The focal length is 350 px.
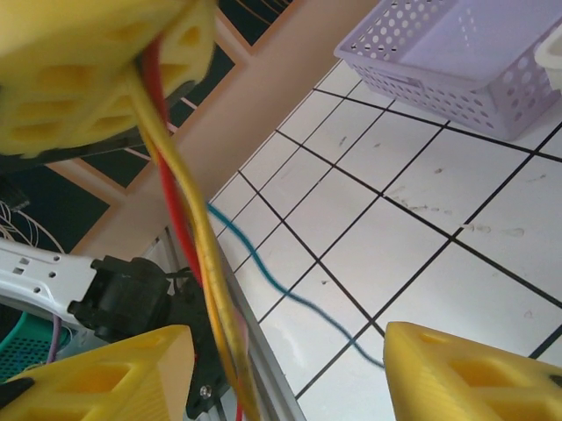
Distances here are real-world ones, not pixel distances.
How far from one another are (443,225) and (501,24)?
10.60 inches

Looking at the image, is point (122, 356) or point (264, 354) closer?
point (122, 356)

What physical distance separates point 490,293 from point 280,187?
0.320 meters

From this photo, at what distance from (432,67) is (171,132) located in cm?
44.0

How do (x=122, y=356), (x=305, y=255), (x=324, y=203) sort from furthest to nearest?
(x=324, y=203) → (x=305, y=255) → (x=122, y=356)

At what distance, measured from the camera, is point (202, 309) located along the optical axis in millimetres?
446

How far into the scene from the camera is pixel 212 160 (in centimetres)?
68.1

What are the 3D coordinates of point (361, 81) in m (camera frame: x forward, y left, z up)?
(0.533, -0.124, 0.205)

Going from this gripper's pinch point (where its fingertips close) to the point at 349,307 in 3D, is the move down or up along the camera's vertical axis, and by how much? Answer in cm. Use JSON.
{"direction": "down", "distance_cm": 5.3}

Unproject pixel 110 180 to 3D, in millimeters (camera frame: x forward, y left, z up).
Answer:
(626, 309, 62)

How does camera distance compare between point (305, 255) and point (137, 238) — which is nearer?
point (305, 255)

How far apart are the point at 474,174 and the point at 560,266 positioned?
109mm

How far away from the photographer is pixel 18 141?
0.226 feet

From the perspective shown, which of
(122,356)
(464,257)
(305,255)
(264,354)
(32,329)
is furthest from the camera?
(32,329)

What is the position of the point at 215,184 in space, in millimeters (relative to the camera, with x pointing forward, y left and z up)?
(702, 132, 60)

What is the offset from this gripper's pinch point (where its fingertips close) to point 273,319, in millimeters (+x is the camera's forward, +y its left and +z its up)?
(287, 10, -81)

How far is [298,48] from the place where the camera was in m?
0.656

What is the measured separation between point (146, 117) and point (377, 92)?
472 millimetres

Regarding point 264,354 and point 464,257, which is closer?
point 464,257

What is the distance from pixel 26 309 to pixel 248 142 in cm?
46.1

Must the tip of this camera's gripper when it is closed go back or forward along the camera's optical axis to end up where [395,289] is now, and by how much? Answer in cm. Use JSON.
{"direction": "forward", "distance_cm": 21.3}

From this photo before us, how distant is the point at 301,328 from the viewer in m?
0.349

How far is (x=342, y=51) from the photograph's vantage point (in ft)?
1.456

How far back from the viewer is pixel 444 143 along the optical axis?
36.0 cm

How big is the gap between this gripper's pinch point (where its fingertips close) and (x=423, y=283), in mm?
233

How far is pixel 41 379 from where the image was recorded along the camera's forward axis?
0.065m

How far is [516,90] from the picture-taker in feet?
0.903
